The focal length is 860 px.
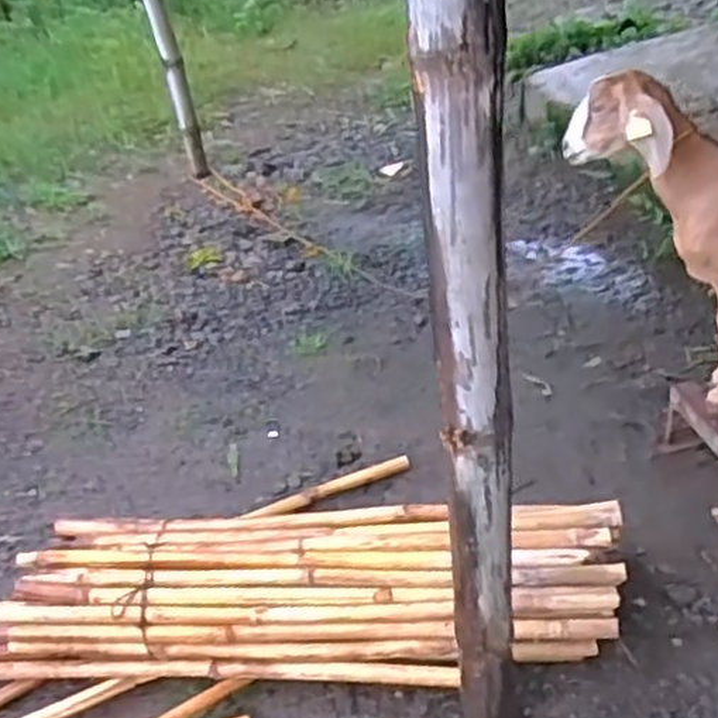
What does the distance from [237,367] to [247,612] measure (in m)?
1.13

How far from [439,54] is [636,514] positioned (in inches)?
53.38

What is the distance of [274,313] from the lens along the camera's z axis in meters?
2.78

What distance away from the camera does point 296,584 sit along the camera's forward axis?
5.036 ft

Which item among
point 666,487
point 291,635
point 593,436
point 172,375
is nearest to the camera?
point 291,635

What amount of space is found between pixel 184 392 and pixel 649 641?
1.45 meters

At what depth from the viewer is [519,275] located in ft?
9.15

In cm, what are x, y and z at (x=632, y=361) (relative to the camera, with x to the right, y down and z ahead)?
(75.7, 0.9, 235.6)

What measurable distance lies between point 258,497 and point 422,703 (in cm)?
71.3

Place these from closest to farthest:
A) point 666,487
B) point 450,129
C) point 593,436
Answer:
point 450,129 < point 666,487 < point 593,436

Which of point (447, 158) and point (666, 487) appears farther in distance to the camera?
point (666, 487)

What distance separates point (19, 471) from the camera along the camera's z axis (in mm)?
2282

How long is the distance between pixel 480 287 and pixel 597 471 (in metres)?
1.22

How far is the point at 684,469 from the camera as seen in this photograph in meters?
1.97

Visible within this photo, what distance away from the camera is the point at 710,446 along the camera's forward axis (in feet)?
6.08

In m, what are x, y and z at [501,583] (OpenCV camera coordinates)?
(0.201, 0.316, 1.179)

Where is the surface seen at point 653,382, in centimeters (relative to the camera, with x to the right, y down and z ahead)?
(77.9, 6.4, 224.4)

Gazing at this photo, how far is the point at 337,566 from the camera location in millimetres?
1552

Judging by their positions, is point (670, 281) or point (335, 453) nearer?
point (335, 453)

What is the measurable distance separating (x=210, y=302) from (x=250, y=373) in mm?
451

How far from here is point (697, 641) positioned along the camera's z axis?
5.247 ft

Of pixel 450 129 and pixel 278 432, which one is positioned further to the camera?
pixel 278 432

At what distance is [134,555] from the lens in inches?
63.94
